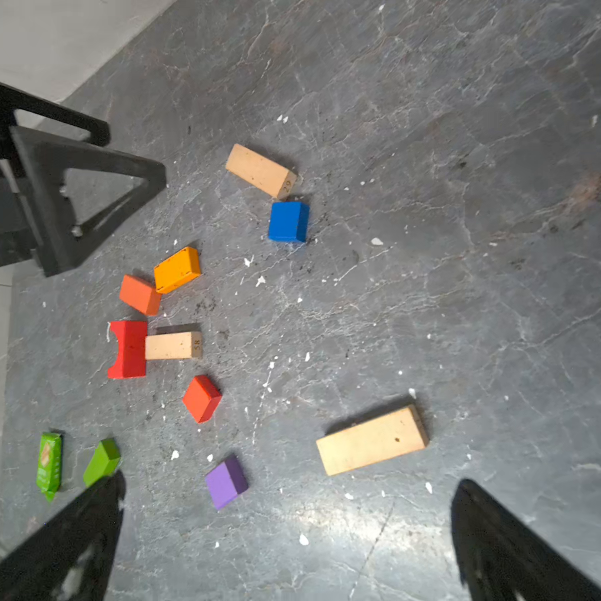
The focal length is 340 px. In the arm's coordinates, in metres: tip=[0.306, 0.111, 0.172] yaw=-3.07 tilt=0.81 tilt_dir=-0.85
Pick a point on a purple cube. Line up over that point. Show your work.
Purple cube: at (225, 481)
Where the gripper would land: (405, 414)
Offset right in the picture: about -0.157 m
Offset up in the picture: about -0.065 m
Picture right, in the arm's axes = (cos(yaw), sin(yaw)) = (cos(-3.07), sin(-3.07)) = (-0.997, -0.072)
Picture up, in the arm's axes = (-sin(yaw), cos(yaw)) = (0.072, -0.997)
Move = offset right * picture right + offset up * picture up = -0.157 * (-0.997, -0.072) + (-0.065) * (0.072, -0.997) = (0.152, 0.076) m
Target = tip + move = (0.306, 0.111) + (0.152, 0.076) = (0.458, 0.187) m
Distance to move = sqrt(0.152^2 + 0.076^2) = 0.170 m
Lined up before the move (within 0.02 m)? 0.170 >= 0.02, so no
